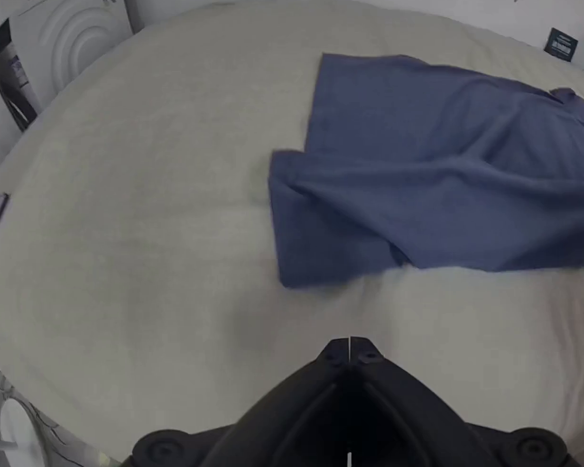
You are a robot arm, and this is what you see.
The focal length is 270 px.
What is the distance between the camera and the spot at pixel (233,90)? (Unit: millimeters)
330 mm, roughly.
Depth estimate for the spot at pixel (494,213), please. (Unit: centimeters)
Approximately 19.2 cm.
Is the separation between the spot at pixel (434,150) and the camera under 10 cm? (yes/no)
no
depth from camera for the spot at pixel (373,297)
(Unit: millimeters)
Roughly 172 mm from the viewpoint.
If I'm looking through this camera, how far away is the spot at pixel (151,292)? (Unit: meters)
About 0.192 m.
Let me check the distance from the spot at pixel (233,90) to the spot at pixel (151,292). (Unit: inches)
Estimated: 10.7 in.
